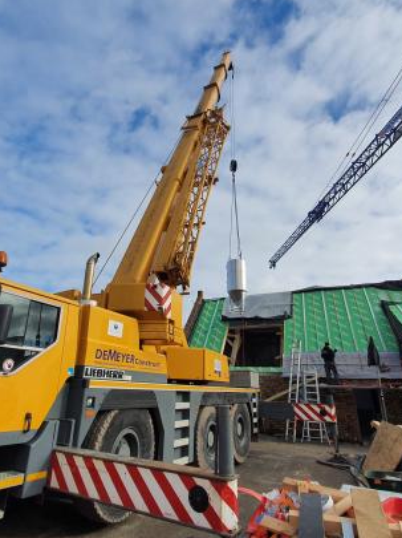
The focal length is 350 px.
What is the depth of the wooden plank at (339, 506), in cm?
298.2
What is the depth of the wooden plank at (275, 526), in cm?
282.6
